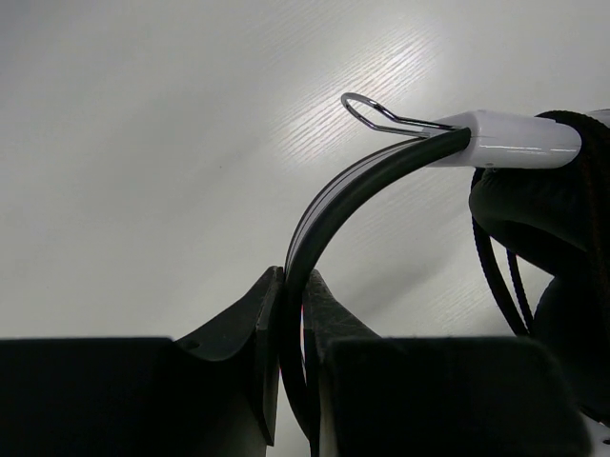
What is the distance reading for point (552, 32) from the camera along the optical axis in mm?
341

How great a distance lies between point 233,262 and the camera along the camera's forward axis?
0.358 meters

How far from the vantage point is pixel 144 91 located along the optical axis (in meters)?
0.368

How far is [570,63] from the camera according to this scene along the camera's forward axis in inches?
13.36

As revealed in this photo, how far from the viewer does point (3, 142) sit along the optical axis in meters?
0.377

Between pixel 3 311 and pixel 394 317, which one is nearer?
pixel 394 317

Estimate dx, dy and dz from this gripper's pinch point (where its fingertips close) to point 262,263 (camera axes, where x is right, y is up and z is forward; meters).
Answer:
(-0.037, -0.012, 0.206)

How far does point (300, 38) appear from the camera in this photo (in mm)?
358

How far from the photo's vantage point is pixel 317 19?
0.357 m

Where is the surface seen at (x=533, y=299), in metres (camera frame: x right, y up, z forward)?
(0.205, -0.060, 0.336)

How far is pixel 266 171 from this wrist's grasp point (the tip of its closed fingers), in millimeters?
224

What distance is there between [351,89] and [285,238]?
0.507ft

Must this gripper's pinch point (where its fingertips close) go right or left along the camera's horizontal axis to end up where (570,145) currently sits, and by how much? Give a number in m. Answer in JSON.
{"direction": "right", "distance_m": 0.089}

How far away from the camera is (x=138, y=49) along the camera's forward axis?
1.211ft

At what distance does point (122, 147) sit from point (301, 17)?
217mm

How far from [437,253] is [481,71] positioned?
0.575 ft

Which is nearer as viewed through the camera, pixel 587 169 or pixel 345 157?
pixel 587 169

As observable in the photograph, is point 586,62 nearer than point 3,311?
Yes

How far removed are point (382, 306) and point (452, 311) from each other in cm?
6.4

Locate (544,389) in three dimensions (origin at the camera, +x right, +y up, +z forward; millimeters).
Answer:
(20, -13, 31)

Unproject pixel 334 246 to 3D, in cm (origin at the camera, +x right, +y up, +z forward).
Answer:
(2.5, -1.2, 35.1)

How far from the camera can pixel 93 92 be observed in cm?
37.2

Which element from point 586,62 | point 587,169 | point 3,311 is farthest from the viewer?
point 3,311

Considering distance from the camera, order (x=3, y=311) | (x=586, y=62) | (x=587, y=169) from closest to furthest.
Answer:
(x=587, y=169) < (x=586, y=62) < (x=3, y=311)

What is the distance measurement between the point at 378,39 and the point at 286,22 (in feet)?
0.298

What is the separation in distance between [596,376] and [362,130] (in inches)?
10.51

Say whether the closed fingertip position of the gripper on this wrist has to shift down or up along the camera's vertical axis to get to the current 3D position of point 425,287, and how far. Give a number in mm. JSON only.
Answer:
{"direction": "down", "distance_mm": 33}
